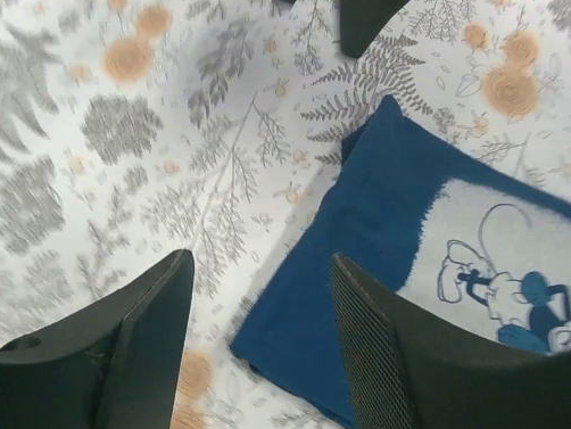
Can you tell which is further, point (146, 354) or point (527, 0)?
point (527, 0)

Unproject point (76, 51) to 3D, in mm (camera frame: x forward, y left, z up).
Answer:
(355, 172, 134)

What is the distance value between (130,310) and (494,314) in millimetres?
258

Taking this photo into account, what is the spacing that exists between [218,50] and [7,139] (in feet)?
0.597

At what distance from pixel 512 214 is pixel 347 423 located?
0.604 feet

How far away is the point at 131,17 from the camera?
1.195ft

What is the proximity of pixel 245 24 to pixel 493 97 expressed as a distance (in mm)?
213

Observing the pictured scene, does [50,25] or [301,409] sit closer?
[301,409]

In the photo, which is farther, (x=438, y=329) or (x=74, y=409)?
(x=438, y=329)

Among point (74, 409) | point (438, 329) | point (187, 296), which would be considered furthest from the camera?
point (187, 296)

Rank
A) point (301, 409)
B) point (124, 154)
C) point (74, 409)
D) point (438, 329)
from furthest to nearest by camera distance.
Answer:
1. point (124, 154)
2. point (301, 409)
3. point (438, 329)
4. point (74, 409)

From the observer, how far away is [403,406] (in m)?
0.073

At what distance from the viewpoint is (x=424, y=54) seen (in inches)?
14.71

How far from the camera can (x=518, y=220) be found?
32.1 centimetres

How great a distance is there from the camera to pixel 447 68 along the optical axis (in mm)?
372

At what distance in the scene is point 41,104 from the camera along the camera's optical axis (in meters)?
0.343

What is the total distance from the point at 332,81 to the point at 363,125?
0.152 ft

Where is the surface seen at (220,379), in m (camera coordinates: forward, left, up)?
(0.307, 0.045, -0.114)

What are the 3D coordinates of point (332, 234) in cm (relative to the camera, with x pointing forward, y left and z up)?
(29.4, -3.0, -1.3)

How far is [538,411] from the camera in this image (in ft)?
0.143

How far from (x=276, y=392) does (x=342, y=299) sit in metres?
0.209

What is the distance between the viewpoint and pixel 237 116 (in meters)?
0.351

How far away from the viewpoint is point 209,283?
321mm
